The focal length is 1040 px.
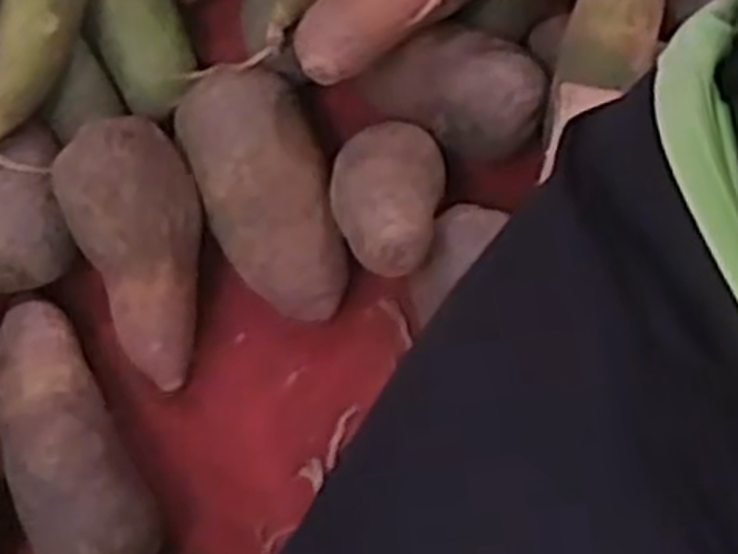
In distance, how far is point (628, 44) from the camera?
0.635 m

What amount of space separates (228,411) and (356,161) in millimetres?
184

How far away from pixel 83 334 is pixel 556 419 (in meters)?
0.397

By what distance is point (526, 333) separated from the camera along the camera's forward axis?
1.229 feet

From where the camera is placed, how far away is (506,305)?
1.257ft

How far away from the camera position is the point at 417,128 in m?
0.657

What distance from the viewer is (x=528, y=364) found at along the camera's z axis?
0.372 meters

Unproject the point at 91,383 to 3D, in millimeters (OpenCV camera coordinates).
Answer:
(-169, 65, 630)

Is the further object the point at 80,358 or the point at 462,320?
the point at 80,358

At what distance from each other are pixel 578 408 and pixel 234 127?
344mm

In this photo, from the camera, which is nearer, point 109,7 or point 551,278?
point 551,278

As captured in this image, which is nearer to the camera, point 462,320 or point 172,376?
point 462,320

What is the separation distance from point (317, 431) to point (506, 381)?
32.0 centimetres

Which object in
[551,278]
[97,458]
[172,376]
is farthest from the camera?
[172,376]

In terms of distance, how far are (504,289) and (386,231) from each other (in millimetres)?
193

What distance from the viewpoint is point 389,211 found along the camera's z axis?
578 mm

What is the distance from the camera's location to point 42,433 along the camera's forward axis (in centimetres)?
59.7

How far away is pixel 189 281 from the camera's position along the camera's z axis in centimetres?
64.7

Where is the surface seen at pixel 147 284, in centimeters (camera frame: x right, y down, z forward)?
(-13.7, 0.5, 63.7)

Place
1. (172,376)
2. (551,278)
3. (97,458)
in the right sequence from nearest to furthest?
(551,278) → (97,458) → (172,376)

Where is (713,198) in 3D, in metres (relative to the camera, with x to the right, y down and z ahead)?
(0.112, -0.025, 0.342)

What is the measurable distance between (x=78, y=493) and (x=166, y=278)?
0.138 metres

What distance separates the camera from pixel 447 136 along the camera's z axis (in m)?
0.680
